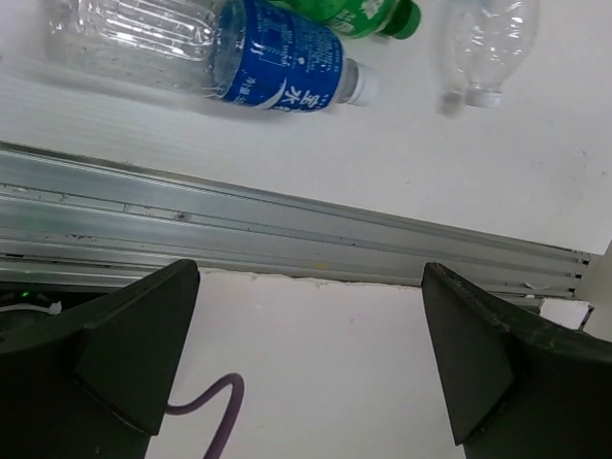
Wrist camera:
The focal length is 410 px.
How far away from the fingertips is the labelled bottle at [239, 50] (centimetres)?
14.5 cm
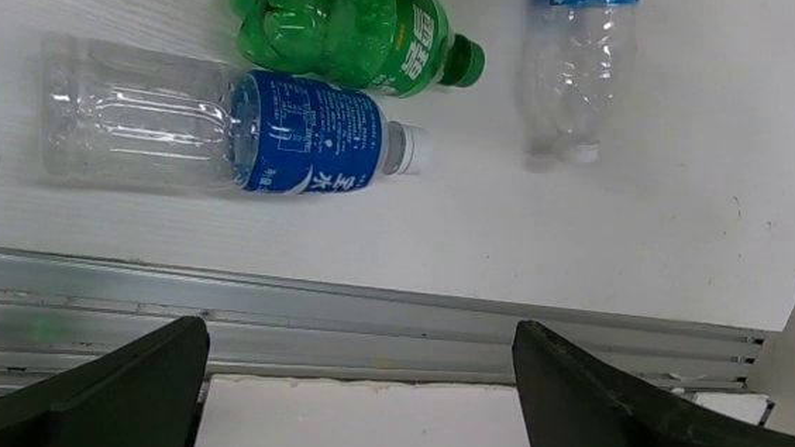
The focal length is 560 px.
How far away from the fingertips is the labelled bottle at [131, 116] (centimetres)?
17.8 cm
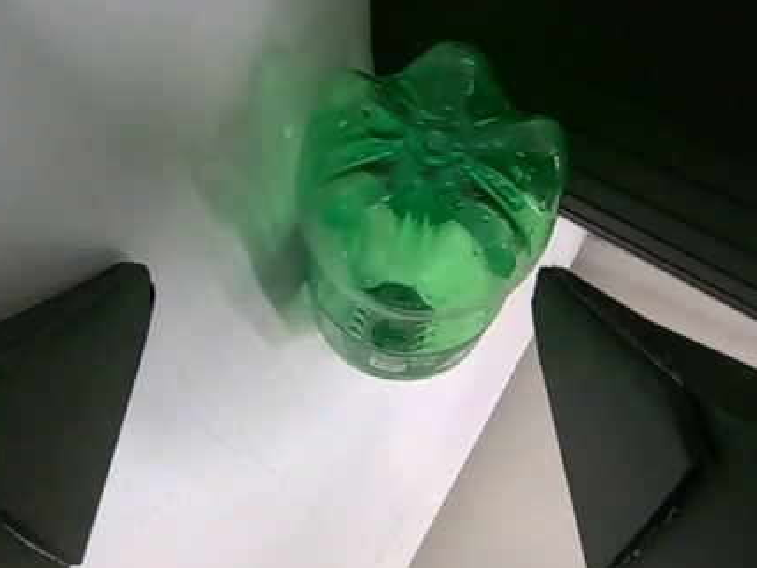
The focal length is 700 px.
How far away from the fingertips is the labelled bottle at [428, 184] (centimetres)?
2.8 cm
